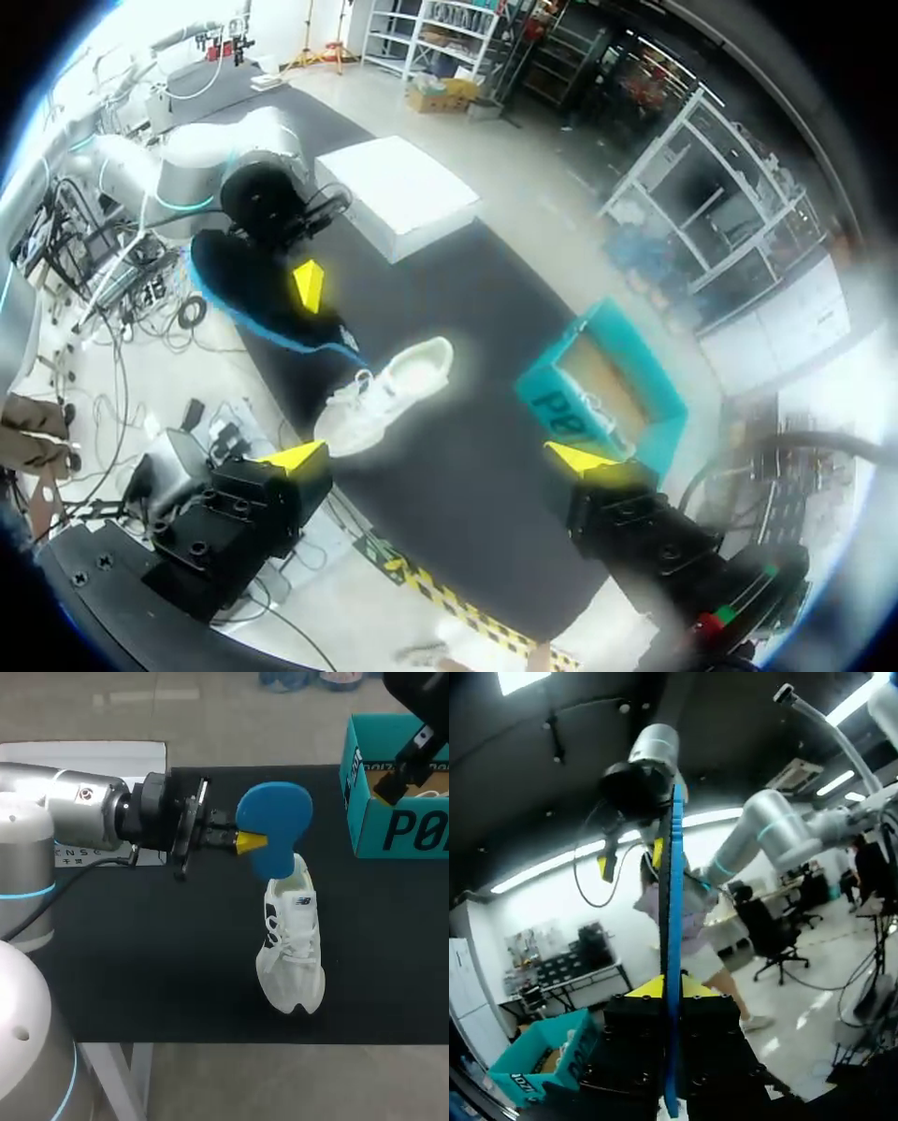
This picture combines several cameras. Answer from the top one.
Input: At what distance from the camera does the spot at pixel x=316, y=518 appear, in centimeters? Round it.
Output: 94 cm.
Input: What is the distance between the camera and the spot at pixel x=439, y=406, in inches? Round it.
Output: 23 in.
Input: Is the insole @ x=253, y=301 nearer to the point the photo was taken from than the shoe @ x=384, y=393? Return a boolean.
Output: True
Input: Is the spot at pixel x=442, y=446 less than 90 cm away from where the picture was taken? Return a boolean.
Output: True
